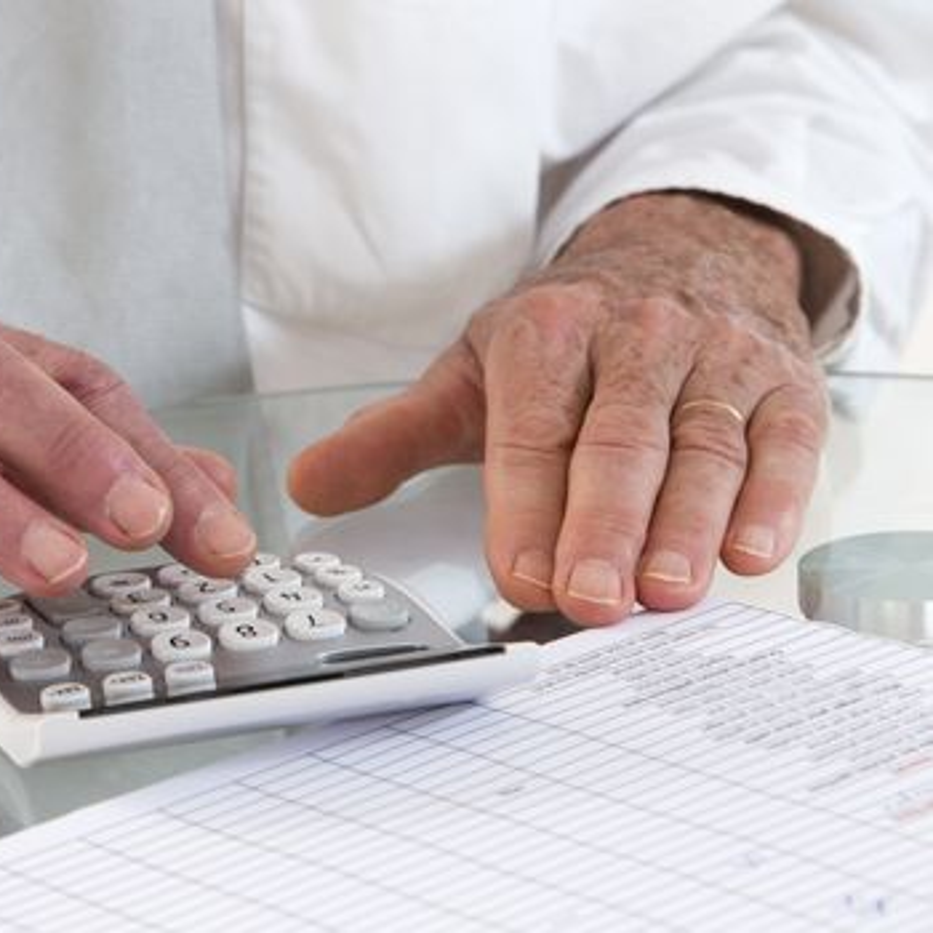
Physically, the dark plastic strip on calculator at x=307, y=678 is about 9.8 cm in length.
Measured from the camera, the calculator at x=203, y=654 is 77.5 cm away.
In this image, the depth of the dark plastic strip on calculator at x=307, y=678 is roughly 76.3 cm.
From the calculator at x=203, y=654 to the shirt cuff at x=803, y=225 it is 43.9 cm.
